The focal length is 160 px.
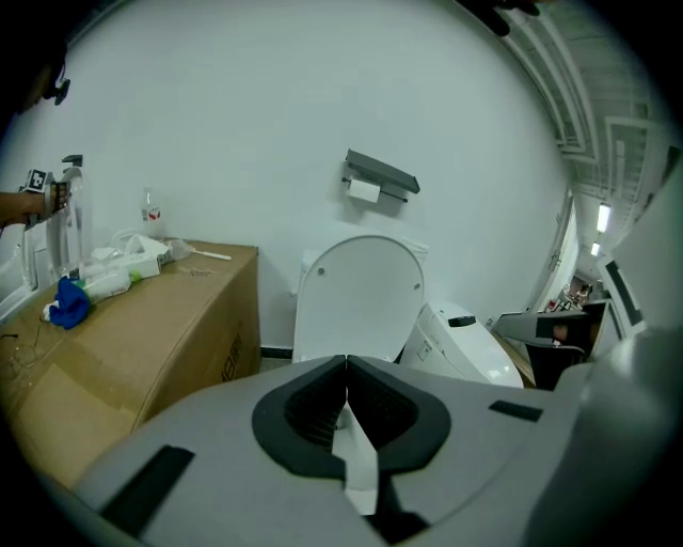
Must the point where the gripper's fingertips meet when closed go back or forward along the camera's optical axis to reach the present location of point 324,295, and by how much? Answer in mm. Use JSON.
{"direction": "forward", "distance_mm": 282}

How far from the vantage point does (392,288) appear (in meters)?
0.427

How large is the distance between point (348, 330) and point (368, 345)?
97 millimetres

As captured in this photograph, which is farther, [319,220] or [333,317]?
[319,220]

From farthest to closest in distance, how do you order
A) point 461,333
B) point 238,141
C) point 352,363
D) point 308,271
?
point 461,333, point 238,141, point 308,271, point 352,363

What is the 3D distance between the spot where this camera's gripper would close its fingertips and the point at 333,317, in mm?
315

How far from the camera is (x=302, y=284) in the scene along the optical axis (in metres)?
0.371

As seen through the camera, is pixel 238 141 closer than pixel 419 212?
Yes

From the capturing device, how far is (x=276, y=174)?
0.493 meters

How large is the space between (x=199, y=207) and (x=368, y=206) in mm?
667

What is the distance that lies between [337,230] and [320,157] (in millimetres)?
278

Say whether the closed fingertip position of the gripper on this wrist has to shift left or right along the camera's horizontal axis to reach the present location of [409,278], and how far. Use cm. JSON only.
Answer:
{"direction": "right", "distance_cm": 17.6}

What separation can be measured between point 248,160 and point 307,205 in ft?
0.895

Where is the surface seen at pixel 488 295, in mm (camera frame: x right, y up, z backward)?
(1201, -164, -1064)

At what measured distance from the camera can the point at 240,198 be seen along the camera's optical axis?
49.7 centimetres

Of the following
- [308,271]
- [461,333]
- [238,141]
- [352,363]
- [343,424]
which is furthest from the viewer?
[461,333]

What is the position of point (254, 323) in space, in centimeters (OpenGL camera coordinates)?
(-38.8, -21.0, -64.4)

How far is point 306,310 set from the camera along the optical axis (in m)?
0.393

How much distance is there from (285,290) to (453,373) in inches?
32.63

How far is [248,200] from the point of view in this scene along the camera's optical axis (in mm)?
508

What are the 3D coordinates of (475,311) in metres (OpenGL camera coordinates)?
(1.104, -0.299, -1.107)

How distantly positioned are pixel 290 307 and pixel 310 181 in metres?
0.551

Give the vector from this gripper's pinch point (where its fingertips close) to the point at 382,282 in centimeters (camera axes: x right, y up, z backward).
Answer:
(9.6, 3.5, -30.5)

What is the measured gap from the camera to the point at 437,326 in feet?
2.296

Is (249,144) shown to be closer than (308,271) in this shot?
No

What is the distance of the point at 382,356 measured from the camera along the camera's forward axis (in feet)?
1.670

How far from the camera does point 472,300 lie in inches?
40.43
